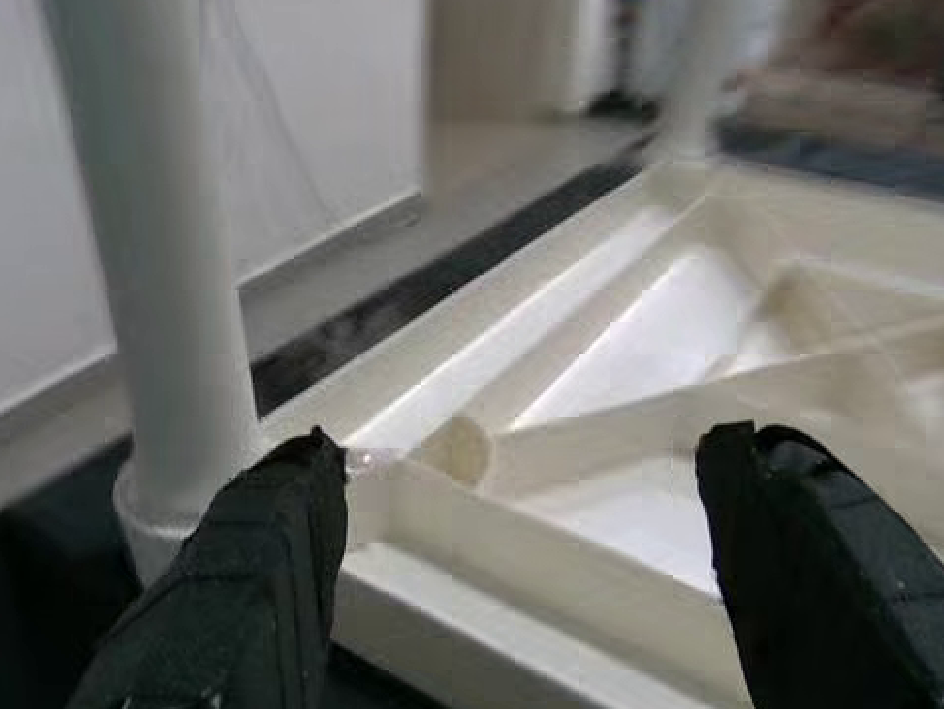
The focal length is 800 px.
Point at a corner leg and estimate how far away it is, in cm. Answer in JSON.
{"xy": [157, 206], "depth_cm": 20.0}
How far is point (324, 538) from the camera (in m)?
0.093
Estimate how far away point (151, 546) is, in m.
0.240
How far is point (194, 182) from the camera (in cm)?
20.1
